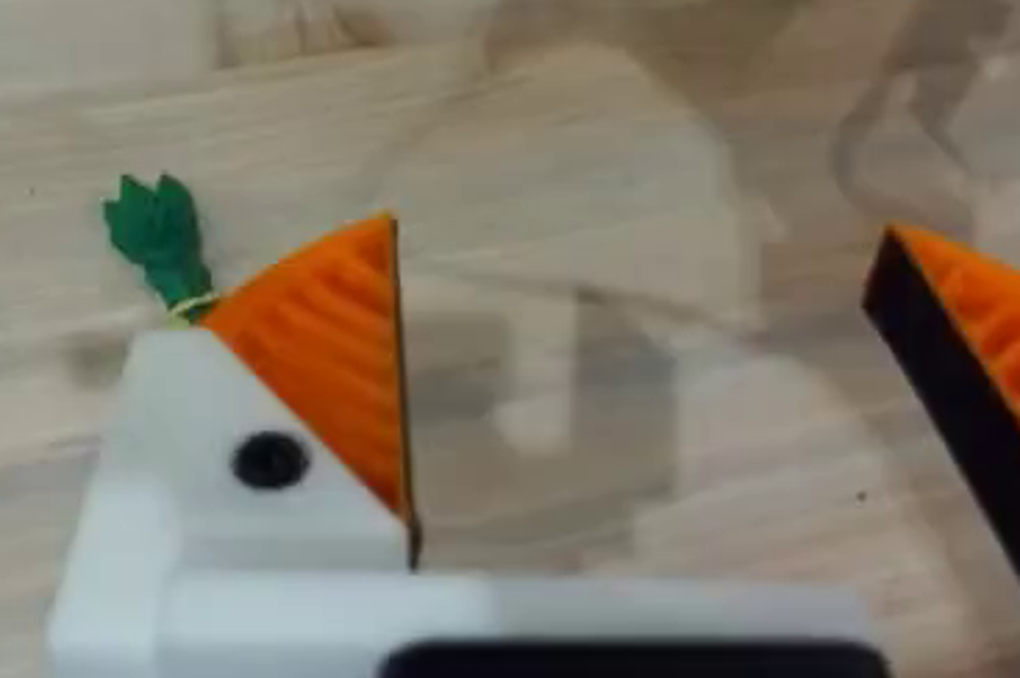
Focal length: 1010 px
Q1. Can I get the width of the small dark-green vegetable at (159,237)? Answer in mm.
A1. Probably around 31 mm.

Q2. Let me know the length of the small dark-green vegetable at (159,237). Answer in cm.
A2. Around 5.1 cm, longest side.

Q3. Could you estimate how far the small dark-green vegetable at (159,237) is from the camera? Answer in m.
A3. It's roughly 0.389 m from the lens.

